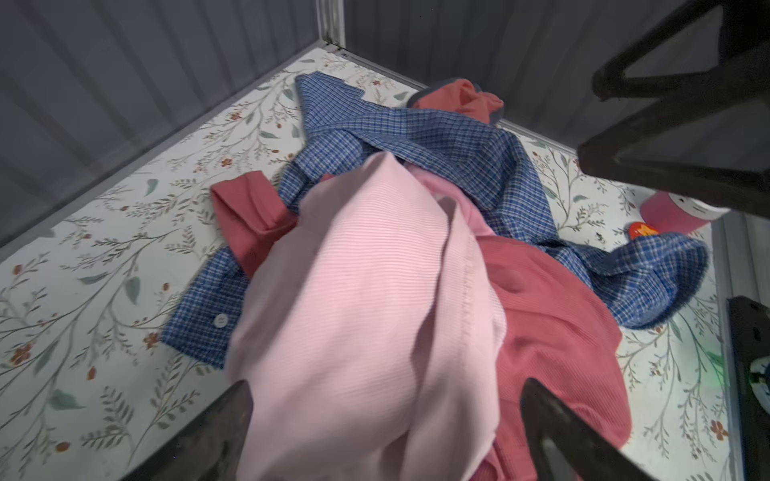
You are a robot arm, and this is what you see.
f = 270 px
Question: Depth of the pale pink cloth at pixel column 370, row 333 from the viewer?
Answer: Roughly 12.0 cm.

